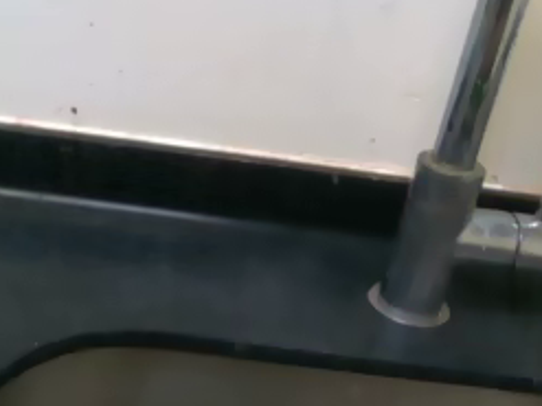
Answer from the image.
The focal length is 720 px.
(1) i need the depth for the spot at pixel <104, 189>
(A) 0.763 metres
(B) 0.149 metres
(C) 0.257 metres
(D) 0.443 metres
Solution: D
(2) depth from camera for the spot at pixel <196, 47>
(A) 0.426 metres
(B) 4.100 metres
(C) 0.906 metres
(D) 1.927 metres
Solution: A
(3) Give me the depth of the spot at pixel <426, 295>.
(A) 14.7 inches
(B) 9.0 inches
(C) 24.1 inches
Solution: A
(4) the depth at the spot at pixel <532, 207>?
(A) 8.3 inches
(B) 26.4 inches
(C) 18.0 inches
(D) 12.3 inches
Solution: C
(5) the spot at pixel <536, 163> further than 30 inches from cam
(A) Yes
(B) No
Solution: B
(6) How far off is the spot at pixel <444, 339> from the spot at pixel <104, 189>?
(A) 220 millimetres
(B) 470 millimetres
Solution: A
